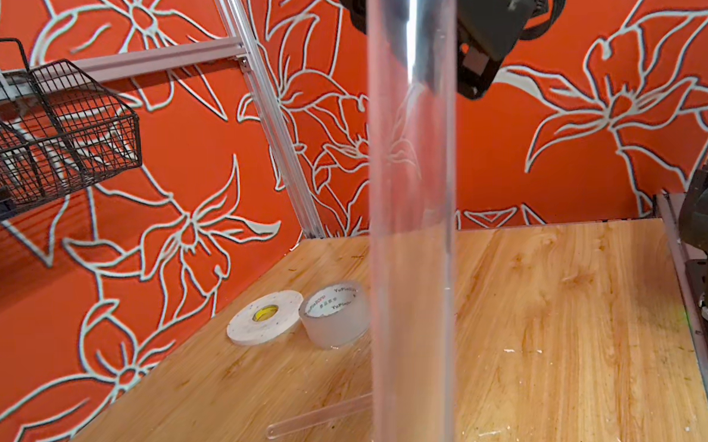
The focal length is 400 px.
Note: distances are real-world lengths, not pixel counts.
The estimated distance from the spot at pixel 41,339 to the spot at pixel 354,327 is 41 centimeters.
Of the spot at pixel 676,236 and the spot at pixel 41,339, the camera is farther from the spot at pixel 41,339.
The camera sees the spot at pixel 137,420 at a depth of 56 centimeters.
Judging by eye, the spot at pixel 666,139 is 57 centimeters from the camera.
The distance between the lens and the spot at pixel 127,436 is 53 centimeters.
The Euclidean distance from the spot at pixel 137,420 to the spot at pixel 676,236 measures 76 centimeters.
Seen from the camera, the spot at pixel 354,327 lies at a depth of 54 centimeters.
